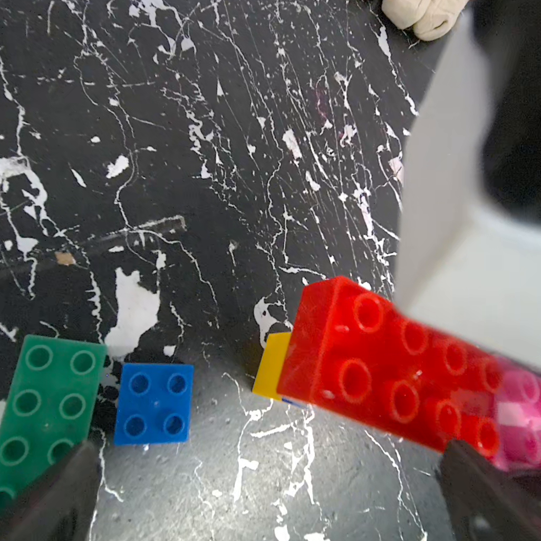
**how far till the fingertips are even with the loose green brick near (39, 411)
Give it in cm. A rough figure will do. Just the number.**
4

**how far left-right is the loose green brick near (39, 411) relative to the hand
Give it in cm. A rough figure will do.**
left by 9

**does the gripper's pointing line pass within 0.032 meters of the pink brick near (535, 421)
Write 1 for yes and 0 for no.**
0

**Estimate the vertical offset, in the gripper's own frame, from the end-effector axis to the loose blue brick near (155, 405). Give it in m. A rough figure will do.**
down by 0.04

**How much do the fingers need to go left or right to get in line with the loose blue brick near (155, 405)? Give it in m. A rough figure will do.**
left by 0.05

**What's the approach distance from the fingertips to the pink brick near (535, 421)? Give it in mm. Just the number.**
12

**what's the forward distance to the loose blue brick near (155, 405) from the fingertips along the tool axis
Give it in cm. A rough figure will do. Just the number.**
5

